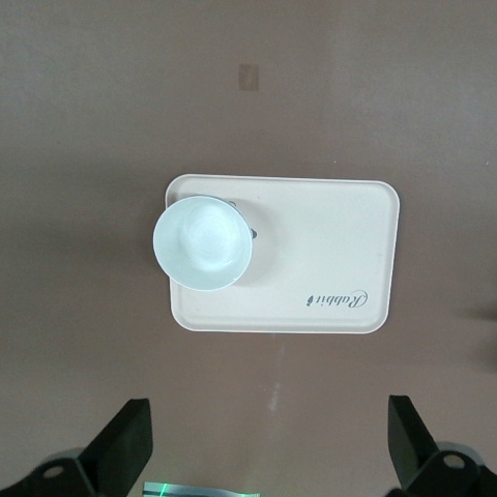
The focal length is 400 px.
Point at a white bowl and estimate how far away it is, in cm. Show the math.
Pixel: (203, 237)
Opposite edges: (153, 242), (252, 242)
Span in pixels = 252 - 153 = 99 px
Physical span ~ 11.9 cm
Distance from the camera = focal length * physical span / span in pixels = 400 * 11.9 / 99 = 48.1 cm
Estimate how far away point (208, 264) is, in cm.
53.5
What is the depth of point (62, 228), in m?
0.53
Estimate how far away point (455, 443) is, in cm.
65.6
